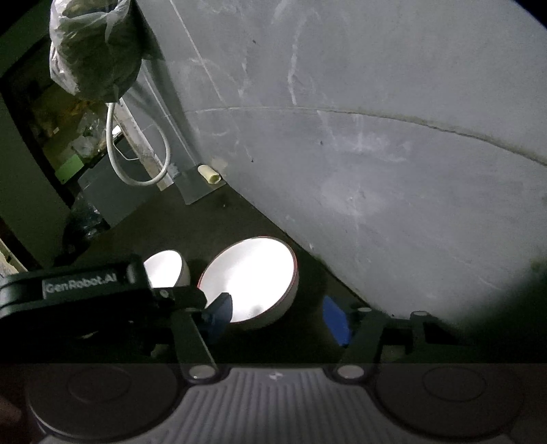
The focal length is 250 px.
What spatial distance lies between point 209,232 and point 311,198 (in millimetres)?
205

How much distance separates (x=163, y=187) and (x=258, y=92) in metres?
0.808

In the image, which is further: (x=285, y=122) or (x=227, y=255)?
(x=227, y=255)

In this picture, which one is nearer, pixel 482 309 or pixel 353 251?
pixel 482 309

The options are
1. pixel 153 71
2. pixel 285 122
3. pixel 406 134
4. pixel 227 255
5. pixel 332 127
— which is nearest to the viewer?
pixel 406 134

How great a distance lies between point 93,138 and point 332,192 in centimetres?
211.7

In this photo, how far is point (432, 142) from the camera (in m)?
0.055

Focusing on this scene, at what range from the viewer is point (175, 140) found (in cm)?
68.5

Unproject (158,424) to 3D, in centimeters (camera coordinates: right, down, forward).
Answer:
(-2.3, 3.6, 3.4)

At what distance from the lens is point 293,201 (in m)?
0.186

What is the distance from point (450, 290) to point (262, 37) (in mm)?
128

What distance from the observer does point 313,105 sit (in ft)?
0.296

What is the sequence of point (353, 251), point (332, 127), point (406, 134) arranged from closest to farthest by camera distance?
point (406, 134)
point (332, 127)
point (353, 251)

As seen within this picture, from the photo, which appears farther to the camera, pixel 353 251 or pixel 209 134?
pixel 209 134

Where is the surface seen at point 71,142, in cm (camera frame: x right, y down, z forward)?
(-163.2, -74.7, 140.7)

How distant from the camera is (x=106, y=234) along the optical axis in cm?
50.9

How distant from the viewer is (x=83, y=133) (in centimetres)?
144.0

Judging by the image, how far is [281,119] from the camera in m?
0.120

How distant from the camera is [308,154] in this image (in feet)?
0.398

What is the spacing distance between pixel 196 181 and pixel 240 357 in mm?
373

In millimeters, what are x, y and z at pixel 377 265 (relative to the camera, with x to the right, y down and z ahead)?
(54, 16, 129)

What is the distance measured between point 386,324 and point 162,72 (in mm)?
421

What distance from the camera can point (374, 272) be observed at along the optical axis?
13.7cm
